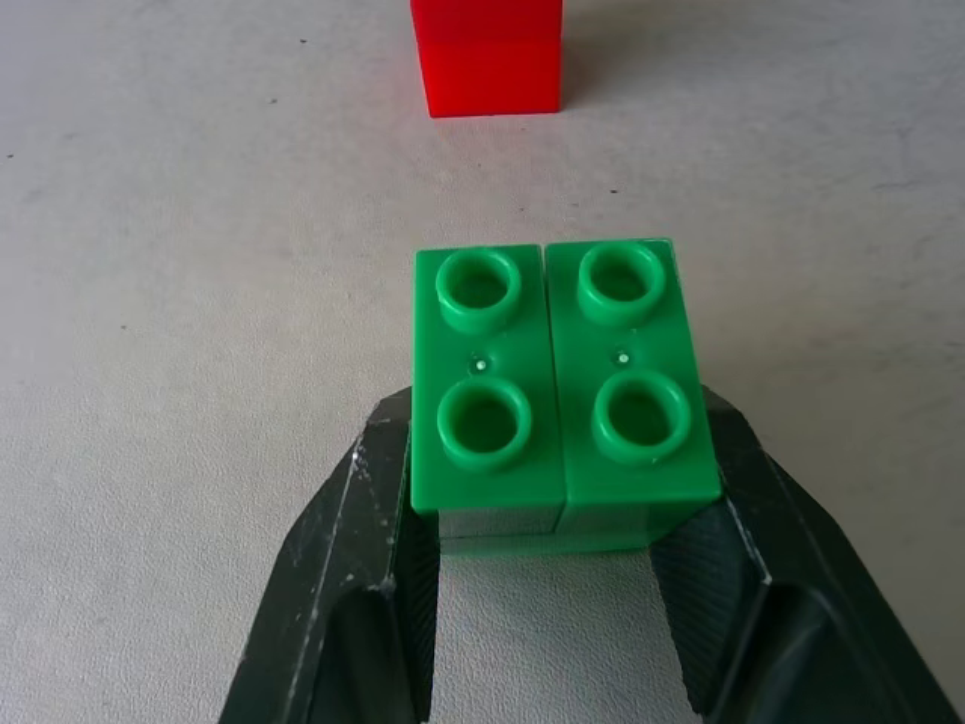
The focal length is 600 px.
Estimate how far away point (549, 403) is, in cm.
6.8
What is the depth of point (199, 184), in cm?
14.6
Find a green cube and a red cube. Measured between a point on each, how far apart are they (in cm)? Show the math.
Green cube: at (566, 394), depth ≈ 6.9 cm
Red cube: at (486, 58), depth ≈ 13.8 cm
Offset in the image plane ≈ 7.5 cm
Depth offset = 13.8 − 6.9 = 6.9 cm
Total distance = √(offset in the image plane² + depth offset²) = √(7.5² + 6.9²) = 10.2 cm
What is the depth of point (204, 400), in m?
0.117
